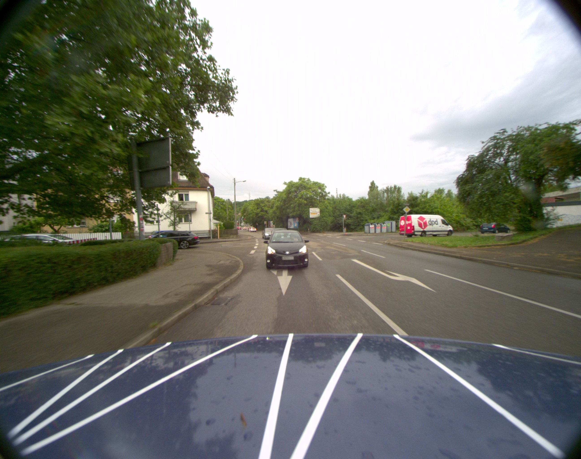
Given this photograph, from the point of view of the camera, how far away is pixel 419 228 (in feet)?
73.4

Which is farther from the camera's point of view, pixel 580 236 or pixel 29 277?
pixel 580 236

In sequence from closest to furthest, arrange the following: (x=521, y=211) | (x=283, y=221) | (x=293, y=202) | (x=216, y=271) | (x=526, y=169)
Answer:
(x=216, y=271) < (x=526, y=169) < (x=521, y=211) < (x=293, y=202) < (x=283, y=221)

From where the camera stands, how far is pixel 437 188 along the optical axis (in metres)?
58.1

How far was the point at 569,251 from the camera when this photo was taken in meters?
8.88

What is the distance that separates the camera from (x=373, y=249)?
14394 mm

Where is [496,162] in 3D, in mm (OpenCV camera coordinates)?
(15151, -5096, 15089)

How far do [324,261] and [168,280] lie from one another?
647 centimetres

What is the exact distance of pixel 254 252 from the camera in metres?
13.9

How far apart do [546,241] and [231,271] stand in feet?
52.8

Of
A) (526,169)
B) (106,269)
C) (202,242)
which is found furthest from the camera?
(202,242)

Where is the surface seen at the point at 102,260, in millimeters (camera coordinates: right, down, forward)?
(-4501, 676, 4859)

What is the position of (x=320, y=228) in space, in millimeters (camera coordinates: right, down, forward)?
(5295, -669, 37850)

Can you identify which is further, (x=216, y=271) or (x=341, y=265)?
(x=341, y=265)

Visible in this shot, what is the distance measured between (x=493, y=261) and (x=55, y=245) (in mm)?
21520

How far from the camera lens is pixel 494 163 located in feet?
46.0

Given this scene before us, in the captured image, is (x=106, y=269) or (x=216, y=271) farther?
(x=216, y=271)

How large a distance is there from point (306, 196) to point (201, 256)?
3478 cm

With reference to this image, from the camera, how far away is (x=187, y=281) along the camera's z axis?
631 cm

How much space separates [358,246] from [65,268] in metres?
16.2

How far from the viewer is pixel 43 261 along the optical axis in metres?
3.71

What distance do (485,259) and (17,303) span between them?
14535mm

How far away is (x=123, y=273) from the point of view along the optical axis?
5577 millimetres
